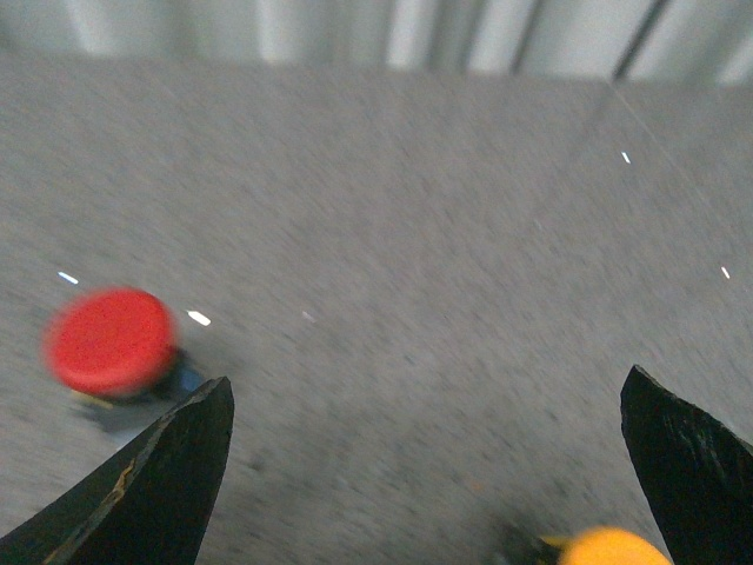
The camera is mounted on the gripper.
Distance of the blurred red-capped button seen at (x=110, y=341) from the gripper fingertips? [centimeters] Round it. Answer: Approximately 10cm.
